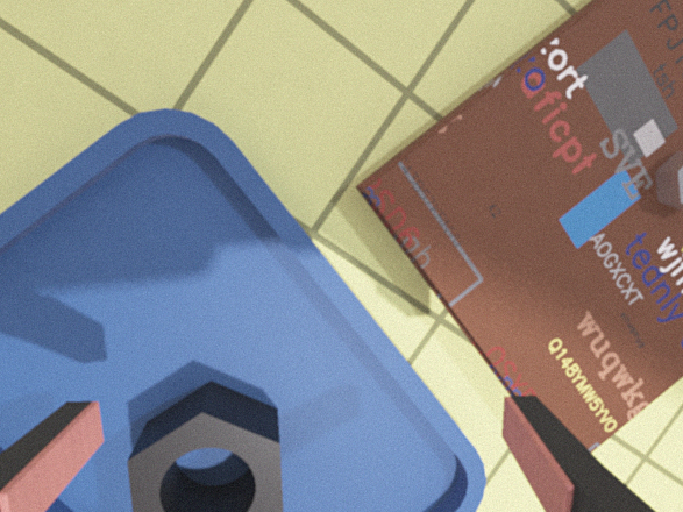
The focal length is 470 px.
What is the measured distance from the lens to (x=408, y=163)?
131 millimetres

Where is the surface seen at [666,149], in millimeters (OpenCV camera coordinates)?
(100, -33, 143)

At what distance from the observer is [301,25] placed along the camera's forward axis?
0.13 meters

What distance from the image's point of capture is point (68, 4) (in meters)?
0.12

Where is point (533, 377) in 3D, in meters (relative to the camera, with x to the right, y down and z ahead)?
(0.061, 0.039, 0.148)

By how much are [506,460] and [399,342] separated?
6.1cm

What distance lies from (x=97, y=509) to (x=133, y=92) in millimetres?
122

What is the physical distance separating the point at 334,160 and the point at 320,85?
0.02 m

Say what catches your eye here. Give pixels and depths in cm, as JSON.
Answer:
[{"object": "book", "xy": [575, 207], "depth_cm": 14.1}, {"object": "nut", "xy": [196, 500], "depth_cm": 13.6}, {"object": "tray", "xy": [185, 310], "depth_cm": 13.5}]

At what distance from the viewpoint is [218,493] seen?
14.1cm

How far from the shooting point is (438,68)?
13.9cm

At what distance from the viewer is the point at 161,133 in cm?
12.0

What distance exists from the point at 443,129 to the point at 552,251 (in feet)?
0.17

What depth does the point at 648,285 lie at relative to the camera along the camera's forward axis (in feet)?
0.49

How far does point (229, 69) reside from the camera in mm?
130

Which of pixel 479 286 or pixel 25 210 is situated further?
pixel 479 286
